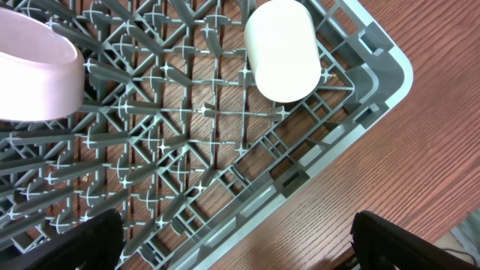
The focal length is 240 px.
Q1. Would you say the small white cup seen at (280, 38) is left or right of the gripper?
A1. right

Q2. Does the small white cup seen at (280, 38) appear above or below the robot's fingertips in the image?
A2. above

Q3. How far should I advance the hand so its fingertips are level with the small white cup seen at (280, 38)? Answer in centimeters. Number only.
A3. 15.2

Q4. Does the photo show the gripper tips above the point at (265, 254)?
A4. yes

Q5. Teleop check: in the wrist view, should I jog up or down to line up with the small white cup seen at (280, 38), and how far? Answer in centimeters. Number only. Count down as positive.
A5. -5.9

